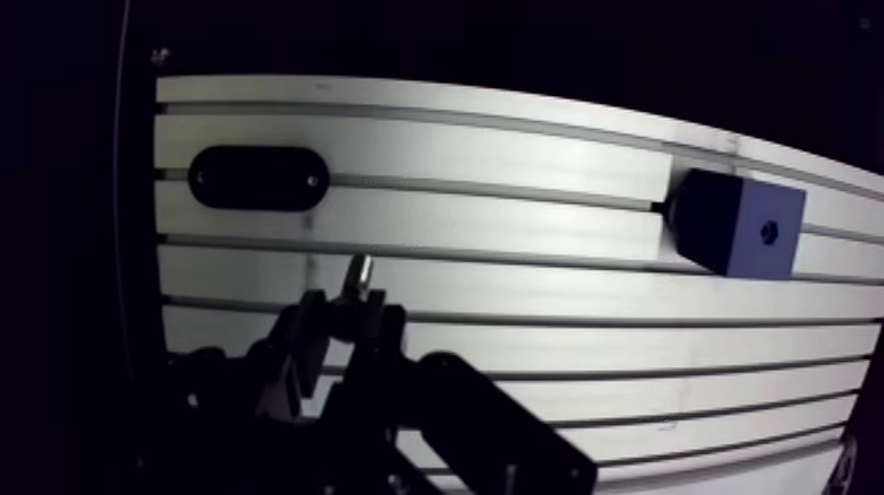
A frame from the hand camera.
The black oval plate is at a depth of 33 centimeters.
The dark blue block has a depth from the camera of 32 centimeters.
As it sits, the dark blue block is 7 centimeters tall.
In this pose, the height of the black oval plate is 2 centimeters.
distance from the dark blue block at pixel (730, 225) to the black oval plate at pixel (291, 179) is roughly 31 centimeters
